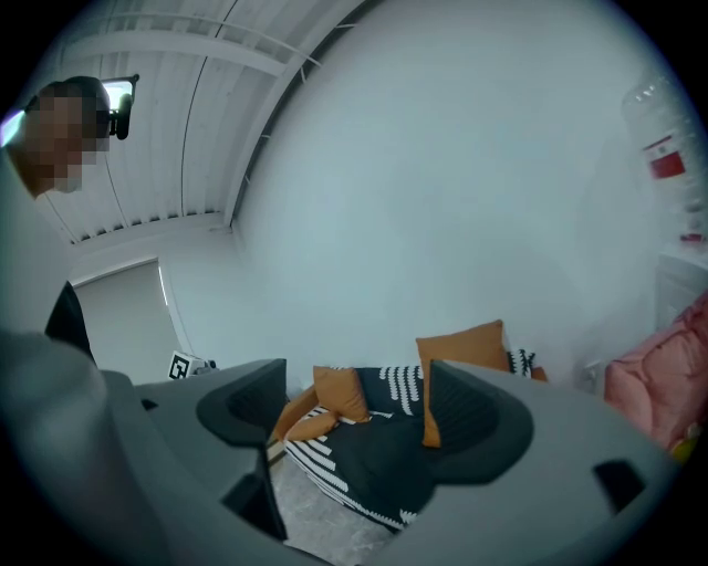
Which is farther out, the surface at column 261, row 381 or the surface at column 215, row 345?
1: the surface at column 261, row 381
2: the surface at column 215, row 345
2
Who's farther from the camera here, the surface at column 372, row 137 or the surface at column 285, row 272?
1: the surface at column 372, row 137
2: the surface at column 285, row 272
2
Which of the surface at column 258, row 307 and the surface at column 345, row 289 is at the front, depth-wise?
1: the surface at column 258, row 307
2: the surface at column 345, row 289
2
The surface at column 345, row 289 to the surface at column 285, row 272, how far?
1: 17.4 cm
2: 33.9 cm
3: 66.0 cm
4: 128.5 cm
3
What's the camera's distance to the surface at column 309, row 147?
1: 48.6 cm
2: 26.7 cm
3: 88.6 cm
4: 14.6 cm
3
